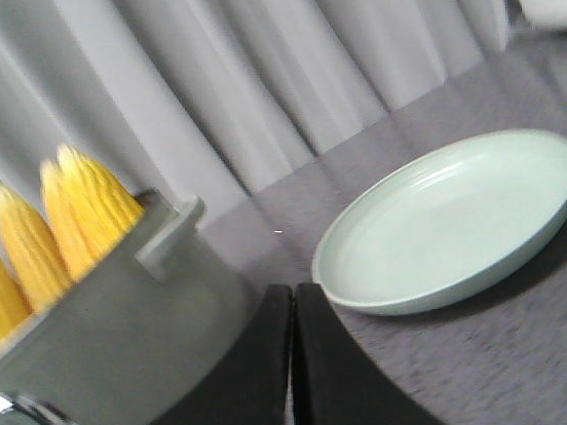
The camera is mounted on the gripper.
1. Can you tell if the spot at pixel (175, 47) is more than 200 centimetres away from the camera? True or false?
False.
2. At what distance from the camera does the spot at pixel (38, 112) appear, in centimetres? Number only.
76.7
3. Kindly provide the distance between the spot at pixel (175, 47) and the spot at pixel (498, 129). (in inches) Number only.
18.4
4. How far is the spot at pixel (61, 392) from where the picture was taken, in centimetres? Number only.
30.1
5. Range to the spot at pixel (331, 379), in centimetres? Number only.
7.8
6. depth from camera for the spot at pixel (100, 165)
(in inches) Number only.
17.5
